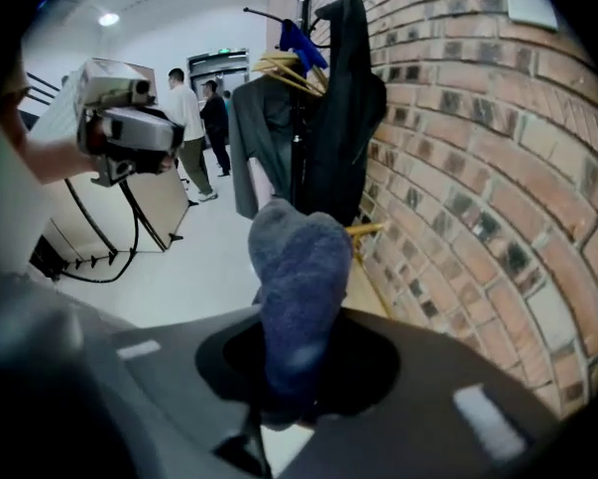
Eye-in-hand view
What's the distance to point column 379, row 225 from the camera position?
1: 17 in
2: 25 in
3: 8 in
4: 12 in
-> 1
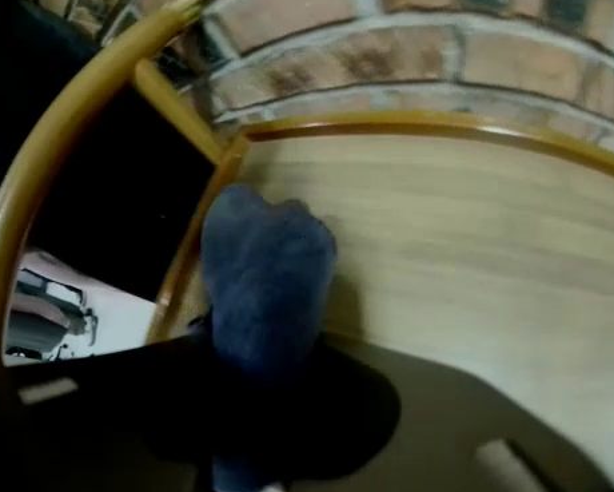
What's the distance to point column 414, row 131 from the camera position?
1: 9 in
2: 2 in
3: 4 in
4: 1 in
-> 3
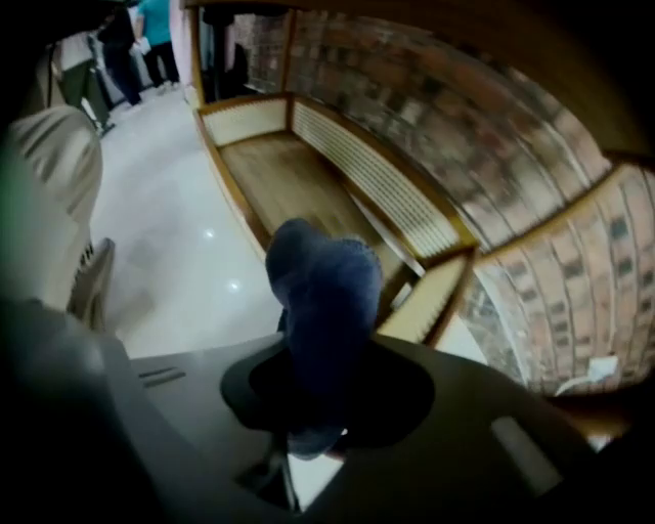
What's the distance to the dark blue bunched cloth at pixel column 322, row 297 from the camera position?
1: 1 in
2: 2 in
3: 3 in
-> 3
